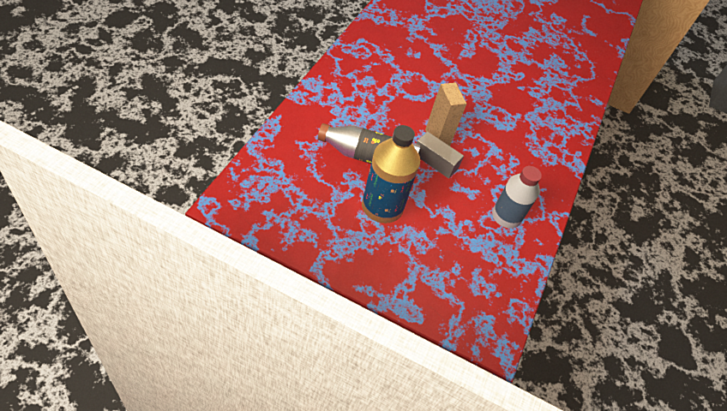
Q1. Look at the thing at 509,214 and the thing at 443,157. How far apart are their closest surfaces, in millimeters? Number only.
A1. 90

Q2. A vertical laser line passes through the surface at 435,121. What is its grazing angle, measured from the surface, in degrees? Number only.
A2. 0

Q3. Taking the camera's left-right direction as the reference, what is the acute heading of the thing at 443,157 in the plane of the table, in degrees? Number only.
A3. 39

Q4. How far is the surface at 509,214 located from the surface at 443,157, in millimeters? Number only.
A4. 146

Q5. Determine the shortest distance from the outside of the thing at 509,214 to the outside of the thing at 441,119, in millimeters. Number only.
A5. 137

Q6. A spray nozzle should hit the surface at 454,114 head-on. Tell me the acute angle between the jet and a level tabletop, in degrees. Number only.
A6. 0

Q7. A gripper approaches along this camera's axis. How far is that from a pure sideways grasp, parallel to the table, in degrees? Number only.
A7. 53

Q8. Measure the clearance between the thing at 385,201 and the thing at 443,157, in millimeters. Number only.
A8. 92

